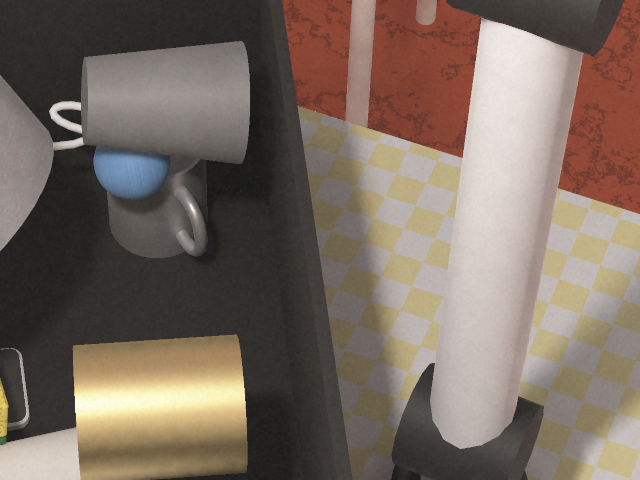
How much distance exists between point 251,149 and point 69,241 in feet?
0.572

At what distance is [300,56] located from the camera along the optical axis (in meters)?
2.894

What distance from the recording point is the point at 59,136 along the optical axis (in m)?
1.690

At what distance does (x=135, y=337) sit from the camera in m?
1.584

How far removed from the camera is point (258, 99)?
1683 millimetres

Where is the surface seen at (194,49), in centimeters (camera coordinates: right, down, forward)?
(-9.0, -13.6, 147.8)

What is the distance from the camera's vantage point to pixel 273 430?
1.534m

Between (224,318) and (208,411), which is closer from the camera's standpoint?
(208,411)

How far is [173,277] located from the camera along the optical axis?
162.2cm

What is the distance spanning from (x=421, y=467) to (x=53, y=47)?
459 millimetres

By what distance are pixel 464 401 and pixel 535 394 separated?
9.00 inches

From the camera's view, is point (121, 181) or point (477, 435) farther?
point (121, 181)

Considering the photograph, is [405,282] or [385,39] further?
[385,39]

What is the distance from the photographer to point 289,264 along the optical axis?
1499 millimetres

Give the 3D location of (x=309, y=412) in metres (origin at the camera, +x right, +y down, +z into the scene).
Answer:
(-0.007, 0.118, 1.418)

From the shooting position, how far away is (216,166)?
66.74 inches

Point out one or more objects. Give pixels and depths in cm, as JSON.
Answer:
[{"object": "mug", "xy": [160, 408], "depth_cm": 132.7}]

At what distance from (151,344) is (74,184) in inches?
13.82
